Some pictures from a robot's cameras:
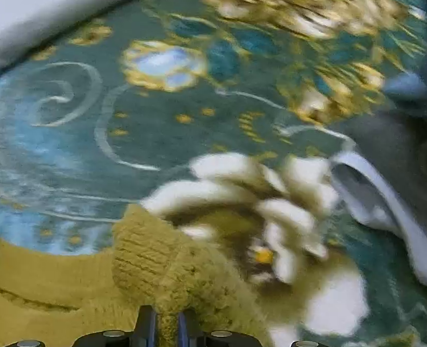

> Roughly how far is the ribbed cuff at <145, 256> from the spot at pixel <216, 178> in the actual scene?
About 14.8 centimetres
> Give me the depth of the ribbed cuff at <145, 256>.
About 14.5 centimetres
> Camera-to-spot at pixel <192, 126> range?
About 31.4 centimetres
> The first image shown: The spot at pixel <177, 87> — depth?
About 33.8 centimetres
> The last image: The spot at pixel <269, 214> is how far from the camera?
About 26.9 centimetres
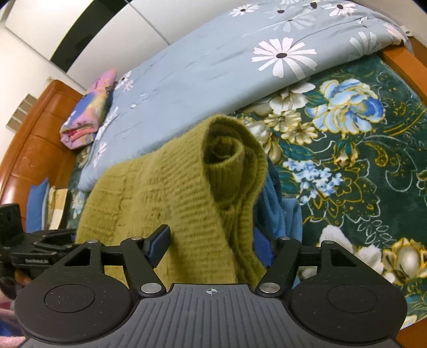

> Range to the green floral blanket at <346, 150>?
About 34.2 centimetres
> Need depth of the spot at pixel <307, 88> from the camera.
About 45.9 centimetres
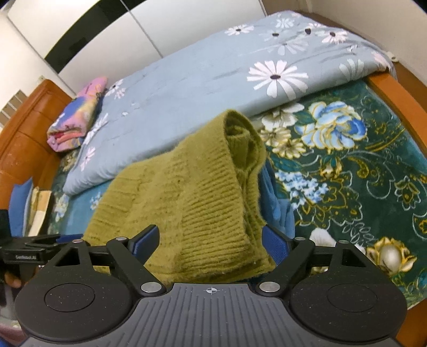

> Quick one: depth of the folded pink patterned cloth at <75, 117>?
About 116.3 centimetres
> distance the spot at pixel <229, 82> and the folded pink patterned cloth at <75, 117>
About 117.8 centimetres
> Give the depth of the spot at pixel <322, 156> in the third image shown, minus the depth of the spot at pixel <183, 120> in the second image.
-19.9 centimetres
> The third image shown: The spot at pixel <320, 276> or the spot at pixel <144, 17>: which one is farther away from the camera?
The spot at pixel <144, 17>
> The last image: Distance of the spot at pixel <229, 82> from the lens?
About 66.7 centimetres
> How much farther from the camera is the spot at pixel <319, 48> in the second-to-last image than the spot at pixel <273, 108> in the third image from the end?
8.4 centimetres
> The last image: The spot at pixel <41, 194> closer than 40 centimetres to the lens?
No
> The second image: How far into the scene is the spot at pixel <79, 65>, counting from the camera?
About 152.3 centimetres
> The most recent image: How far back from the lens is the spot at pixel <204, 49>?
About 104.3 centimetres
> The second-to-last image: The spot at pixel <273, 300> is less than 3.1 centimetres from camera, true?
No
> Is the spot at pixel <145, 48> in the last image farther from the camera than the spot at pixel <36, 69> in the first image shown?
Yes
